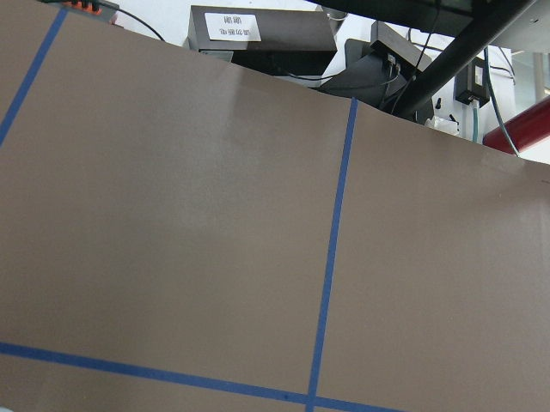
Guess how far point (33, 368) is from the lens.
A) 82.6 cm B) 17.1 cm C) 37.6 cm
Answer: C) 37.6 cm
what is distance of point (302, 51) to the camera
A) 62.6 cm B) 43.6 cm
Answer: A) 62.6 cm
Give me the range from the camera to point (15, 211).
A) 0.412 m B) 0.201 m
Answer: A) 0.412 m
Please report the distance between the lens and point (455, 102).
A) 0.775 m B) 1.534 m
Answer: A) 0.775 m
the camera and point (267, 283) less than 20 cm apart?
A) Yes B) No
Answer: B) No
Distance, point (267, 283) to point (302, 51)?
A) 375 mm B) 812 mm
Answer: A) 375 mm
